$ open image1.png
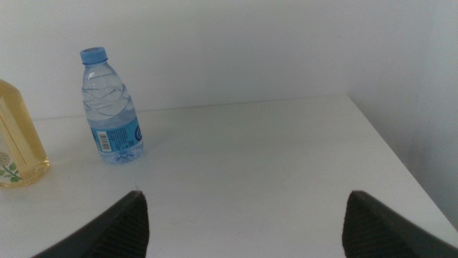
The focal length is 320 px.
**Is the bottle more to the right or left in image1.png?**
left

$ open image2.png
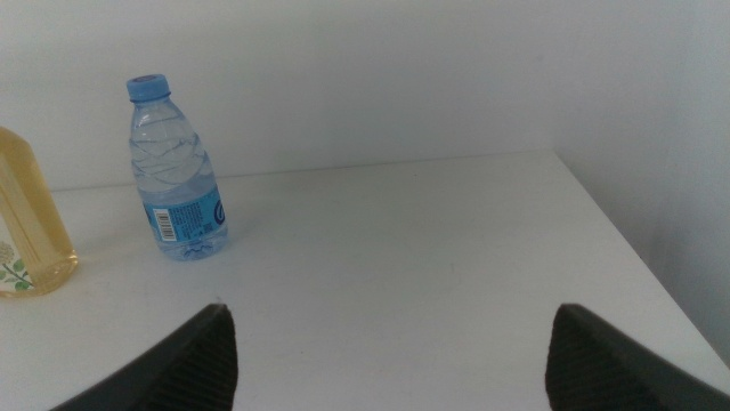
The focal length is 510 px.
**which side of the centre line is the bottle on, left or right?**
left

